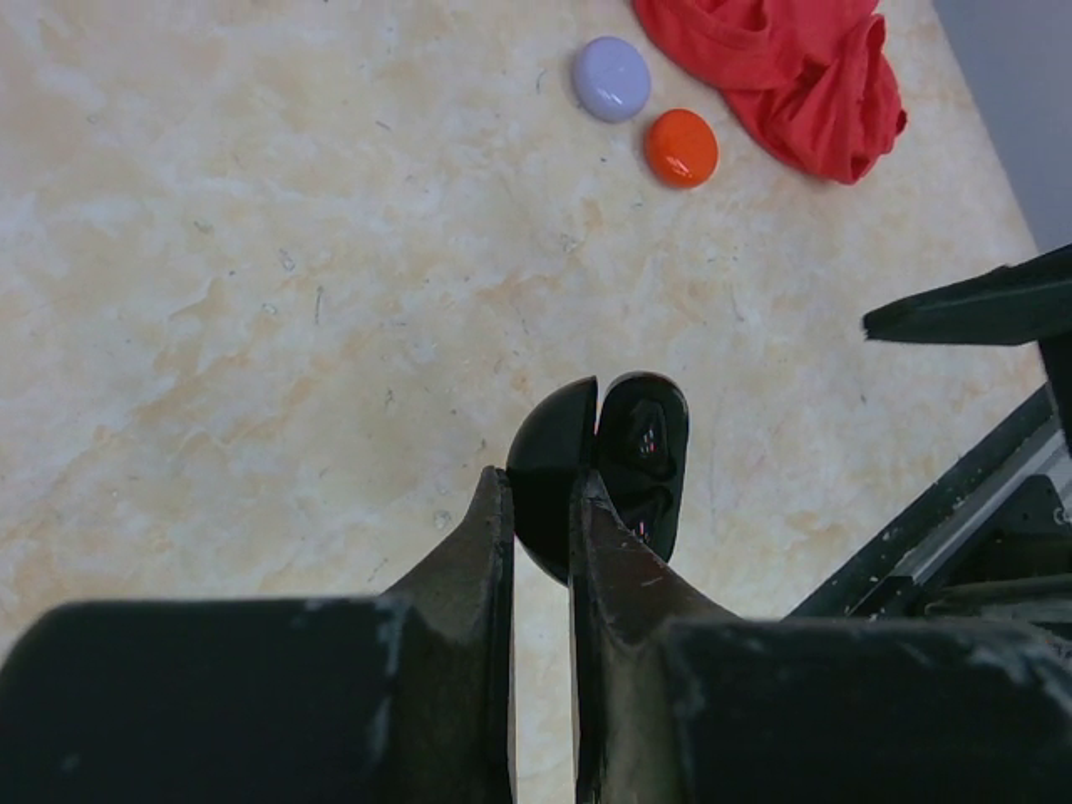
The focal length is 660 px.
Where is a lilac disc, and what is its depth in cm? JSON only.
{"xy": [612, 79], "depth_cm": 38.3}
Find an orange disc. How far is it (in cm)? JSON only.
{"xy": [679, 143], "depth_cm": 39.8}
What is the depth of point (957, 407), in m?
0.507
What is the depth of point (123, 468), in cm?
27.2
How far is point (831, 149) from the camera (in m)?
0.442
